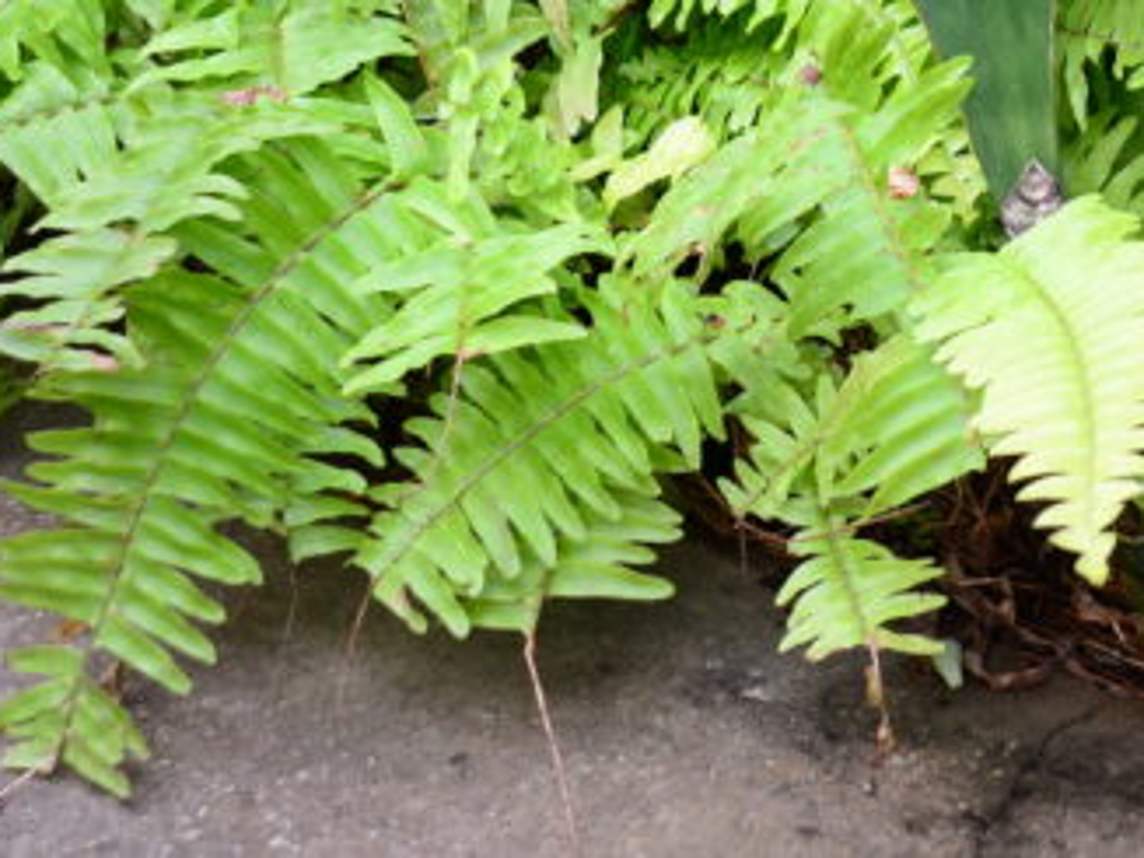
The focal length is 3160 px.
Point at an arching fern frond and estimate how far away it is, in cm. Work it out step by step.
Position in the image: (190, 450)
Edges: (15, 765), (344, 169)
Size in the image = √((344 − 15)² + (765 − 169)²) = 681 px
Actual size ≈ 26.0 cm
Depth = focal length × actual size ÷ size in the image = 3160 × 26.0 ÷ 681 = 120.6 cm
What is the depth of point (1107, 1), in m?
1.35
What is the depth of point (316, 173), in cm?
127.3
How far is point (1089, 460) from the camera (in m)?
1.09
